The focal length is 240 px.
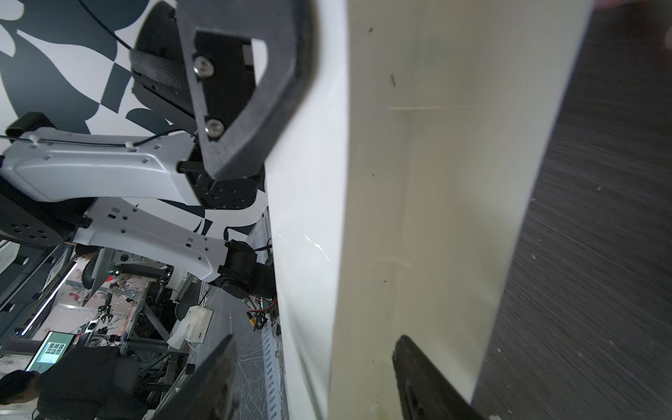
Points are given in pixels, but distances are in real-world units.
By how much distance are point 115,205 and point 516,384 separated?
49.1 cm

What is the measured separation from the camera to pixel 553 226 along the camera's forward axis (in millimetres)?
211

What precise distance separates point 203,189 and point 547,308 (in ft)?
1.08

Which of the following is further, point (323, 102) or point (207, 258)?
point (207, 258)

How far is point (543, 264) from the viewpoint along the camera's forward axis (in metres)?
0.21

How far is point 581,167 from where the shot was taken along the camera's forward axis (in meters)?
0.21

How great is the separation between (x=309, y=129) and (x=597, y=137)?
0.936 feet

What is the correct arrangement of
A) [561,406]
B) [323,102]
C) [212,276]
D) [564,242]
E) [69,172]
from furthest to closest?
[212,276] → [69,172] → [564,242] → [561,406] → [323,102]

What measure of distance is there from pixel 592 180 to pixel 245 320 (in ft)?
2.16

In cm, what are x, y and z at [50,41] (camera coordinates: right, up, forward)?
(-53.1, 30.1, 44.7)

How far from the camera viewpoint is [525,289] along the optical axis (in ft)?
0.69

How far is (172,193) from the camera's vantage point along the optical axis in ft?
0.82

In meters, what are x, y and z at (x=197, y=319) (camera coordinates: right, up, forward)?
(-0.434, -0.334, 0.776)

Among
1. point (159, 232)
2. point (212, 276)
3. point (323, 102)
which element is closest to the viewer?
point (323, 102)

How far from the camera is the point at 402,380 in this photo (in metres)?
0.09

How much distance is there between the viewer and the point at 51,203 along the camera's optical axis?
10.61 inches

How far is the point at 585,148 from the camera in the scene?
0.697ft

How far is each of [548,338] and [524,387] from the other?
0.04 metres

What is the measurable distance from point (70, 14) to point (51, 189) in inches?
15.78

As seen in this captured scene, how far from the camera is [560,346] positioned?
18.1cm

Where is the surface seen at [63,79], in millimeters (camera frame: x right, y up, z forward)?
(-546, 252, 483)

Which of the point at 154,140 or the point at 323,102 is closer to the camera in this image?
the point at 323,102

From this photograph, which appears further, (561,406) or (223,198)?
(223,198)
